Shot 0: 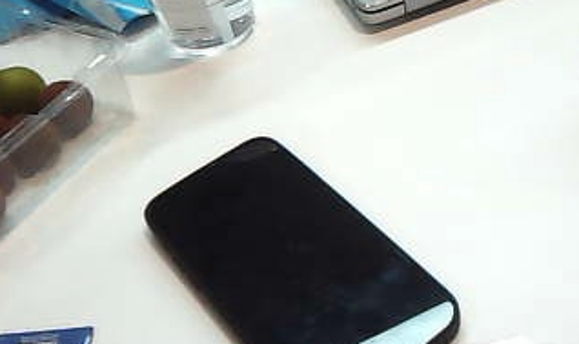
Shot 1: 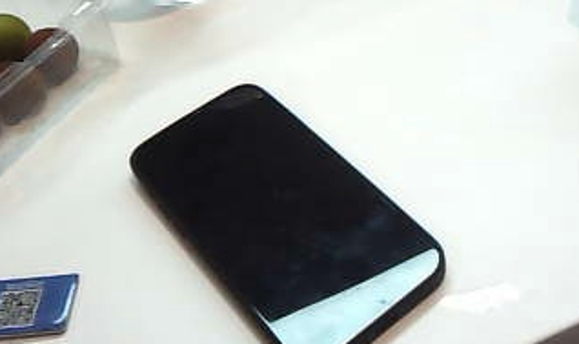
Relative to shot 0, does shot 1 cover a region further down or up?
down
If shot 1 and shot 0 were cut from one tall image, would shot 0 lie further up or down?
up
